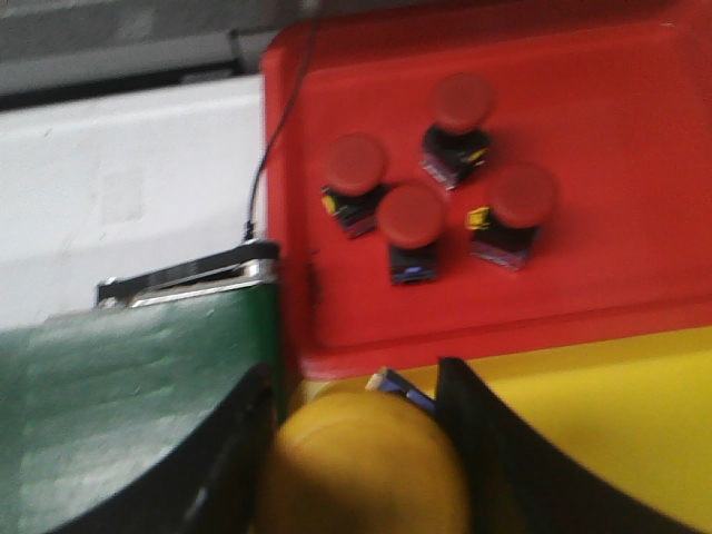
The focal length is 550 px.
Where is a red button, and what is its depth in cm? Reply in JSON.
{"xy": [412, 211], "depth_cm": 29.7}
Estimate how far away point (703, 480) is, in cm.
31.2
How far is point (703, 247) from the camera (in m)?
0.358
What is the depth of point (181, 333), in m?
0.296
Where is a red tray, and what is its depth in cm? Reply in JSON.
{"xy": [602, 82], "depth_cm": 40.5}
